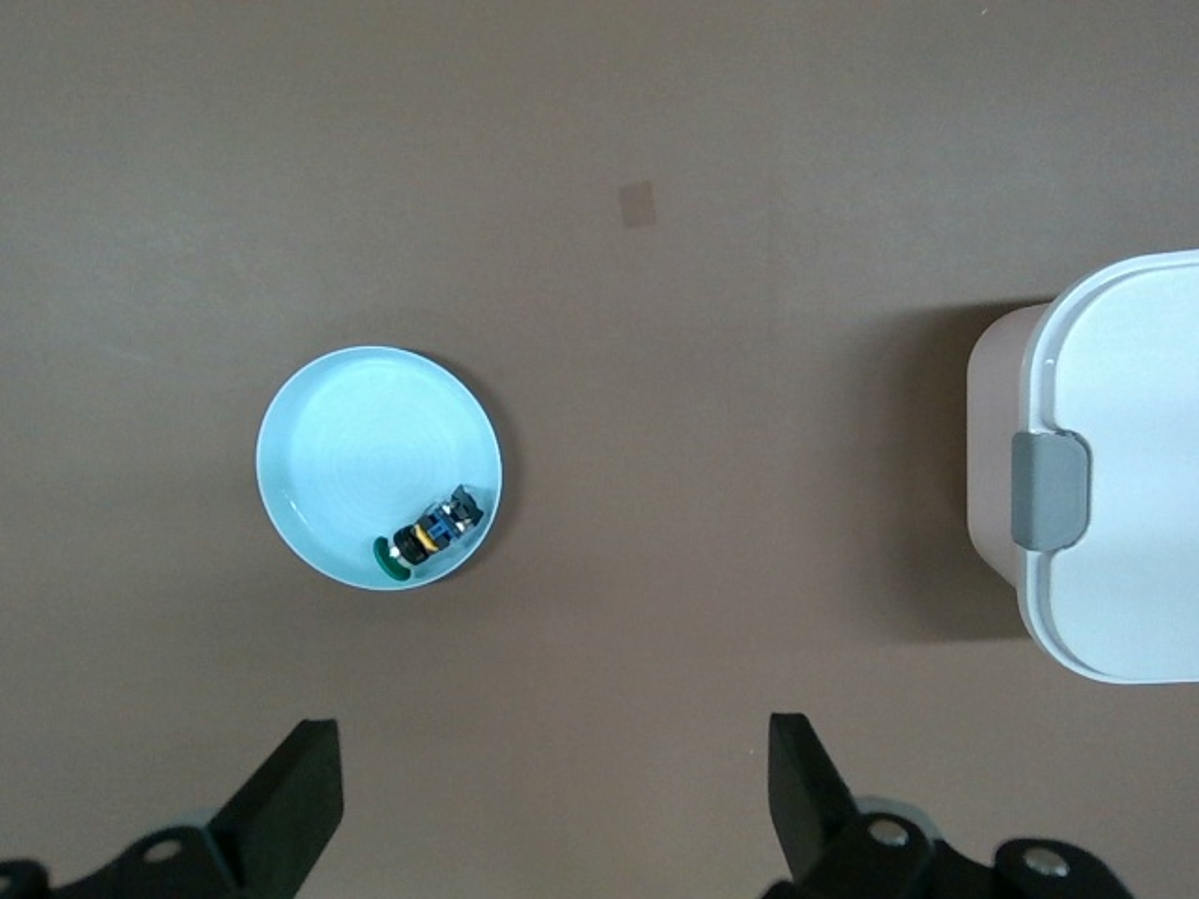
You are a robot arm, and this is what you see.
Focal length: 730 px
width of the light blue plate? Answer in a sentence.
Side to side, the width of the light blue plate is about 18.6 centimeters.
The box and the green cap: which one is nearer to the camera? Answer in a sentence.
For the box versus the green cap, closer to the camera is the box.
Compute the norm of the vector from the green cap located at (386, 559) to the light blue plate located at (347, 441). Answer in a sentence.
The real-world distance between the green cap and the light blue plate is approximately 9.6 centimeters.
